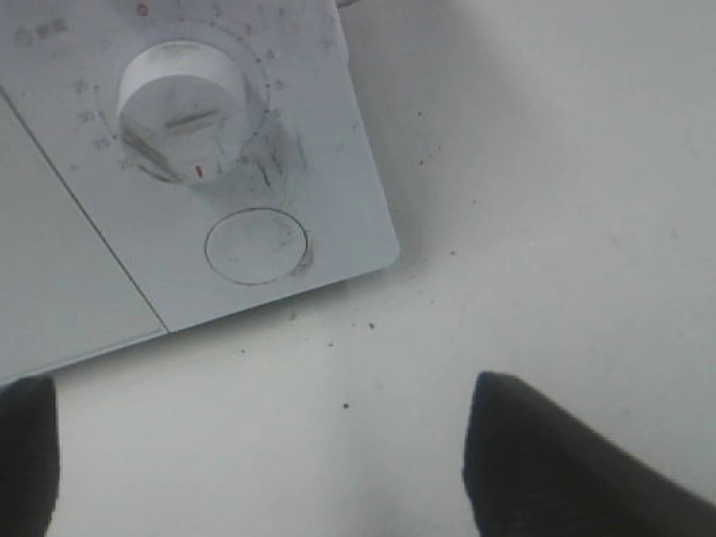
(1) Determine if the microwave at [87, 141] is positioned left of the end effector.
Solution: Yes.
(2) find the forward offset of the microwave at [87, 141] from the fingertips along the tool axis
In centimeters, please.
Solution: 12
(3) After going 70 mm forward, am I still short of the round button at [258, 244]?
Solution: Yes.
